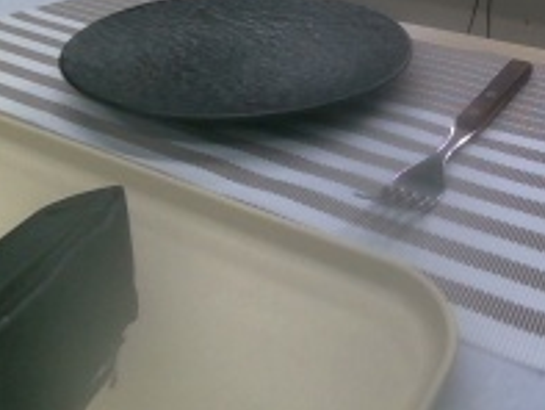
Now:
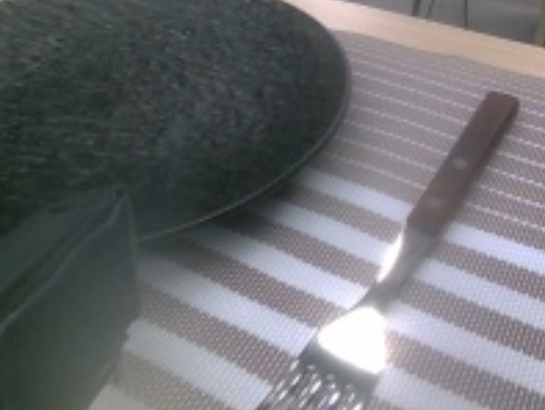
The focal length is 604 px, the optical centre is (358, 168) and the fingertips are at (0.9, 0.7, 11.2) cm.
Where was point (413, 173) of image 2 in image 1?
[457, 104]
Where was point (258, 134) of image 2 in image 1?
[348, 74]
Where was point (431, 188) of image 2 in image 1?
[471, 104]
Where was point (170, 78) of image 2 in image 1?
[280, 46]
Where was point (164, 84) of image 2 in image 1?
[277, 48]
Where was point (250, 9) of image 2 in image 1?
[332, 9]
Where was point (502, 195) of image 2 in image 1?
[521, 117]
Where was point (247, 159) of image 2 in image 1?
[343, 84]
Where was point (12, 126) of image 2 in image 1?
[175, 70]
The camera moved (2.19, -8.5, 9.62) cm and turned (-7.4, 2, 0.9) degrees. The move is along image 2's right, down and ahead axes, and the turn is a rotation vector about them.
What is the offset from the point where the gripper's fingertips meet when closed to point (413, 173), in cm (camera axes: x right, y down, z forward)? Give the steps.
Same point in image 1: (457, 104)
Lens distortion: small
With the camera's turn undone = (457, 104) rotated by (7.4, -2, -0.9) degrees = (436, 23)
Shift in y = 23 - 173 = -150 px
Pixels from centre = 23 - 168 = -145 px
Depth = (focal length · move down - pixels from centre · move ahead) / shift = (604 · (-8.5) - (-145) · 9.62) / (-150) = (-5134 - (-1394.9)) / (-150) = -3739.1 / (-150) = 24.9 cm
Right of the camera = (x - centre x) · depth / focal length = (413 - 358) · 24.9 / 604 = 2.3 cm
Down from the camera = (y - centre y) · depth / focal length = (173 - 168) · 24.9 / 604 = 0.2 cm
From the fingertips = (right, down, depth) - fingertips = (2.3, 0.2, 24.9) - (0.9, 0.7, 11.2) = (1.4, -0.5, 13.7) cm
Between the fingers? no
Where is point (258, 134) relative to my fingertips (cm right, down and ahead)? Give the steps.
Same point in image 1: (348, 74)
Lens distortion: small
With the camera's turn undone = (348, 74) rotated by (7.4, -2, -0.9) degrees = (324, -8)
Shift in y = -8 - 134 = -142 px
Pixels from centre = -8 - 168 = -176 px
Depth = (focal length · move down - pixels from centre · move ahead) / shift = (604 · (-8.5) - (-176) · 9.62) / (-142) = (-5134 - (-1693.12)) / (-142) = -3440.88 / (-142) = 24.2 cm
Right of the camera = (x - centre x) · depth / focal length = (258 - 358) · 24.2 / 604 = -4.0 cm
Down from the camera = (y - centre y) · depth / focal length = (134 - 168) · 24.2 / 604 = -1.4 cm
From the fingertips = (right, down, depth) - fingertips = (-4.0, -1.4, 24.2) - (0.9, 0.7, 11.2) = (-4.9, -2.1, 13.0) cm
Between the fingers? no
